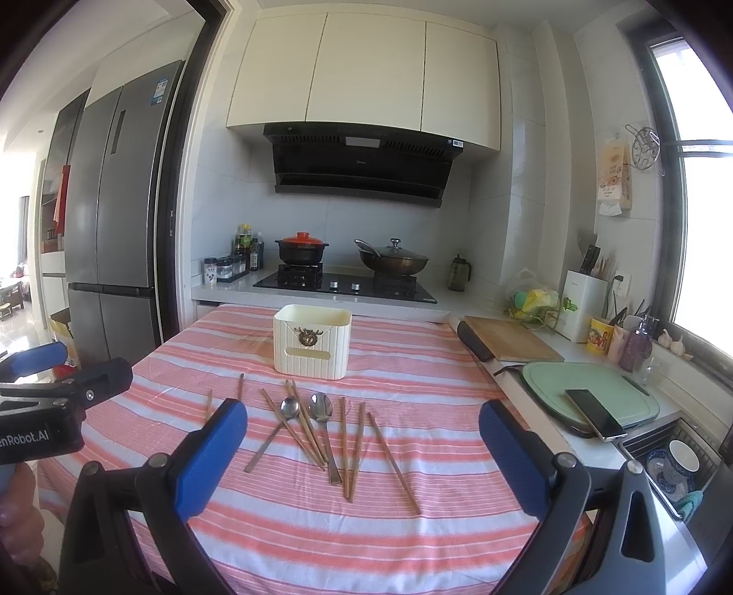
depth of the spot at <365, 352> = 735 millimetres
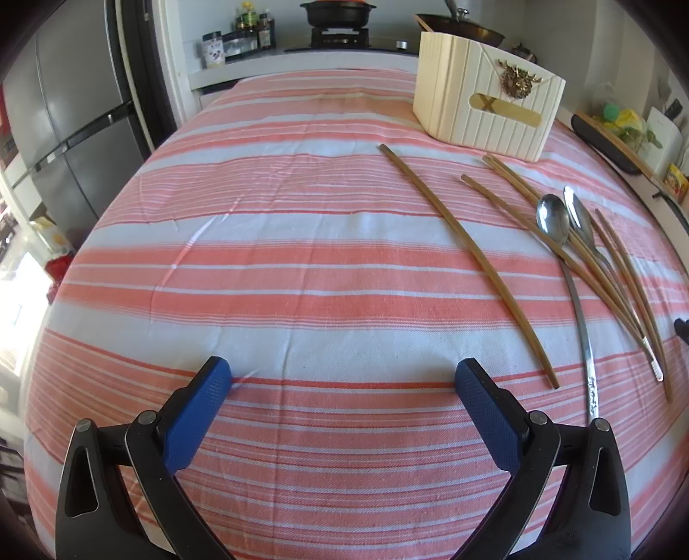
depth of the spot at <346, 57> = 457 millimetres
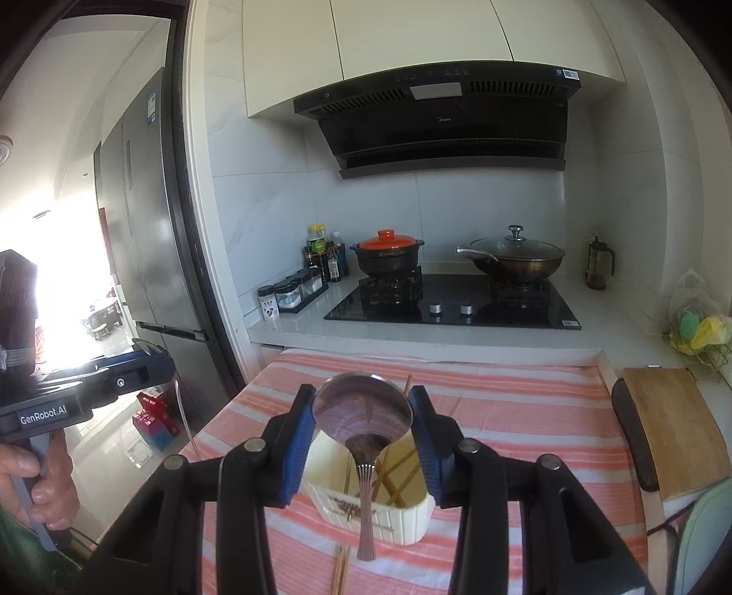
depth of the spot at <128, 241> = 930 millimetres
